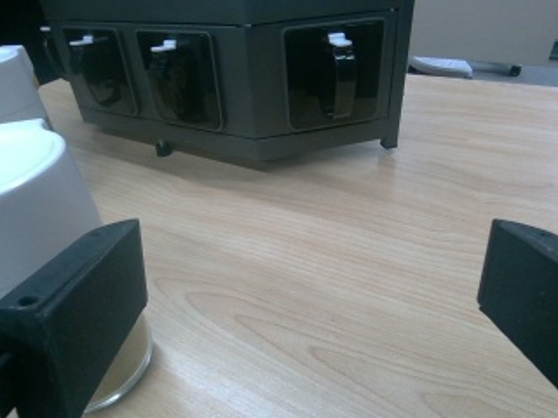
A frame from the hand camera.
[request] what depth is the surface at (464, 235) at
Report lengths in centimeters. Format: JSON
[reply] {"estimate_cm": 29.0}
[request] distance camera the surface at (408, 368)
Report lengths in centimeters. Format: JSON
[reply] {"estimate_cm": 20.8}
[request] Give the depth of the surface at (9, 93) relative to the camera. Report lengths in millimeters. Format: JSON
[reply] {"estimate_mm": 281}
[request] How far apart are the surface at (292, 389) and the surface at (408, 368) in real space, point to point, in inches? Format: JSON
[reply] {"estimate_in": 2.6}
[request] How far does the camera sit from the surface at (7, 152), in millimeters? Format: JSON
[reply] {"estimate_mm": 146}
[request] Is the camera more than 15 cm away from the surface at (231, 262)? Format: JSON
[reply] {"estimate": true}
